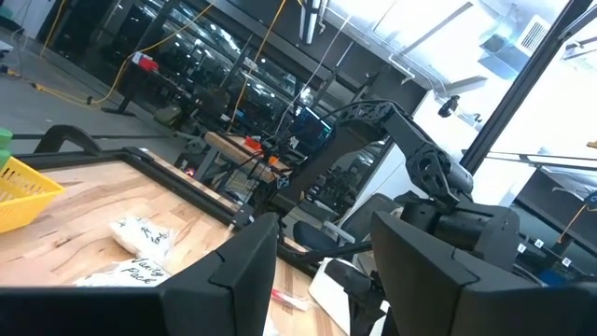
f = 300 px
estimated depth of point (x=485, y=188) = 3.82 m.
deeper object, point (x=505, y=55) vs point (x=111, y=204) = Point (x=505, y=55).
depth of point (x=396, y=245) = 0.08 m.
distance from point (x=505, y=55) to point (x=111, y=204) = 3.24 m.
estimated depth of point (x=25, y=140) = 2.22 m.
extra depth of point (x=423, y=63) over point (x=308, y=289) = 3.53 m.
